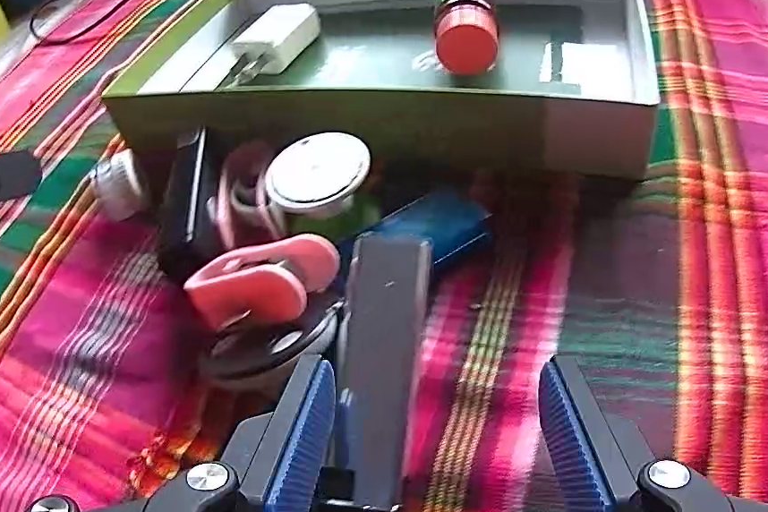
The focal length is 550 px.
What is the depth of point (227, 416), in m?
0.149
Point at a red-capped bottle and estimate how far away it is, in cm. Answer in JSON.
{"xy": [467, 30], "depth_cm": 22.6}
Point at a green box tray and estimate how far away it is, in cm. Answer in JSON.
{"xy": [382, 120], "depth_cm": 19.7}
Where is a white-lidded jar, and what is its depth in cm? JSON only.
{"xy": [320, 174], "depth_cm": 16.9}
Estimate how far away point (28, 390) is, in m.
0.160
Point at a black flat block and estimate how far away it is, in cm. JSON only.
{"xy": [382, 339], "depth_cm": 14.1}
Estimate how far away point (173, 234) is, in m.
0.168
